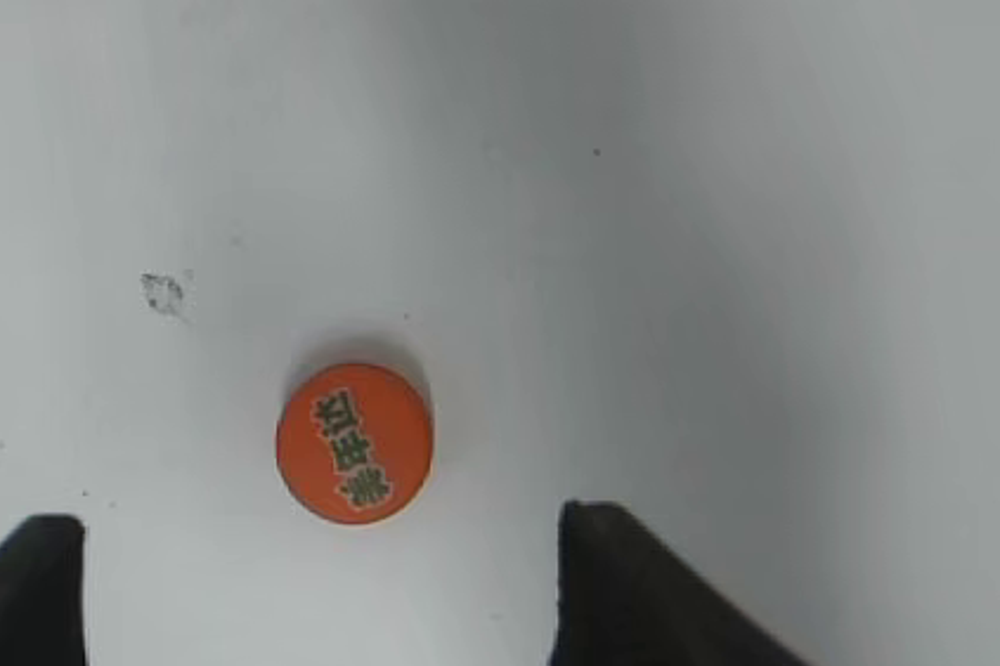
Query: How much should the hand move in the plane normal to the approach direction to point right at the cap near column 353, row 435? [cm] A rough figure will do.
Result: right 1 cm, down 2 cm
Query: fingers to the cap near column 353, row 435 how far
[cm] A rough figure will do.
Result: 8 cm
